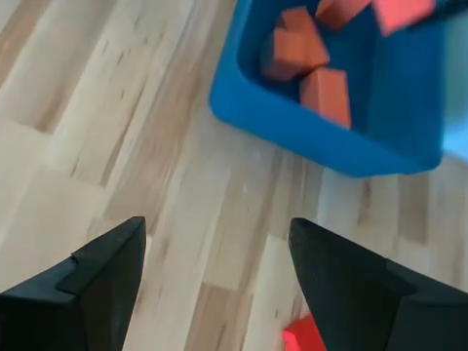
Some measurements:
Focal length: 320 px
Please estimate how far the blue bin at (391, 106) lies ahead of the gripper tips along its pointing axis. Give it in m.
0.214 m

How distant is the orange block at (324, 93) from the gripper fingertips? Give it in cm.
21.2 cm

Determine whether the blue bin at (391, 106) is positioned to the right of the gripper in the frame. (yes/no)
yes

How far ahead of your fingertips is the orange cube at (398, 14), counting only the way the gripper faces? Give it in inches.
4.8 in

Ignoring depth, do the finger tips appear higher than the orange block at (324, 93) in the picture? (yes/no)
no

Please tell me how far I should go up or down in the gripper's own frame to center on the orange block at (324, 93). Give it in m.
0.032 m up

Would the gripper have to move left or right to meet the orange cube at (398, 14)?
right

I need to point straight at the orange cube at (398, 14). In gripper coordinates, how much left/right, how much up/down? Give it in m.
0.117 m right; 0.085 m up

